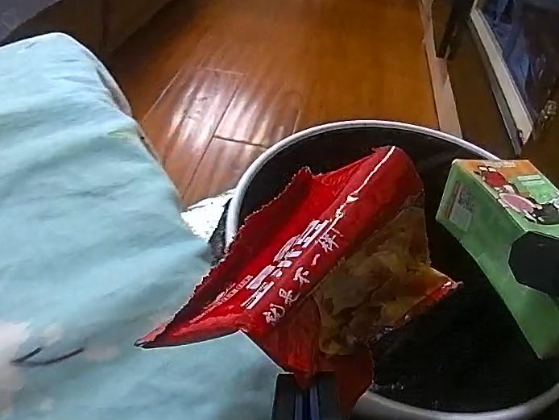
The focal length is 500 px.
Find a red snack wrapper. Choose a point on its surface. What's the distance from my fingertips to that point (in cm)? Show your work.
Where the fingertips would meet: pixel (302, 392), depth ~ 13.1 cm
Red snack wrapper: pixel (329, 267), depth ~ 11.6 cm
Ahead = object depth - fingertip depth = 11.6 - 13.1 = -1.5 cm
Right of the fingertips ~ 0.6 cm
Down from the fingertips ~ -3.4 cm
Total distance = sqrt(ahead**2 + right**2 + down**2) = sqrt((-1.5)**2 + 0.6**2 + (-3.4)**2) = 3.8 cm
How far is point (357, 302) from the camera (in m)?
0.13
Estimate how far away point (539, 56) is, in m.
0.79
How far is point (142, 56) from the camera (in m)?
1.21
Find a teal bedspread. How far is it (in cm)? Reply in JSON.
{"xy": [35, 191], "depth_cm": 20.1}
